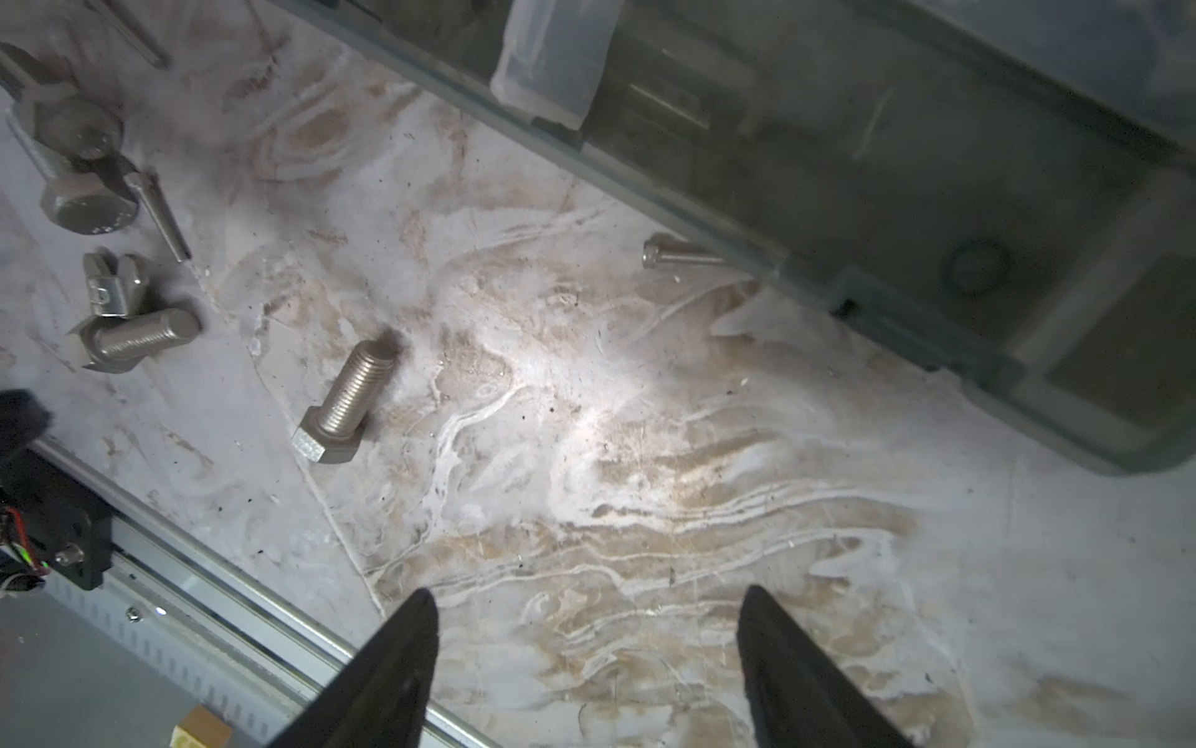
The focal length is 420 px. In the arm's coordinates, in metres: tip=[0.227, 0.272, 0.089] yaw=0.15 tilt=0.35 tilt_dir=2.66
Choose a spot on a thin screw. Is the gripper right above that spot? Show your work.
Thin screw: at (680, 257)
Spot straight below the gripper: (637, 460)
Offset right in the picture ≈ 0.012 m
Offset up in the picture ≈ 0.071 m
Picture right, in the arm's axes = (cos(yaw), sin(yaw)) = (cos(0.15), sin(0.15)) = (0.989, 0.149)
Picture up, in the arm's axes = (-sin(yaw), cos(yaw)) = (-0.149, 0.989)
Move = offset right × picture right + offset up × picture up = 0.012 × (0.989, 0.149) + 0.071 × (-0.149, 0.989) = (0.001, 0.072) m
Target = tip + move = (0.227, 0.272) + (0.001, 0.072) = (0.228, 0.344) m
Length of the move = √(0.001² + 0.072²) = 0.072 m
Lined up (within 0.02 m)? 0.072 ≥ 0.02, so no
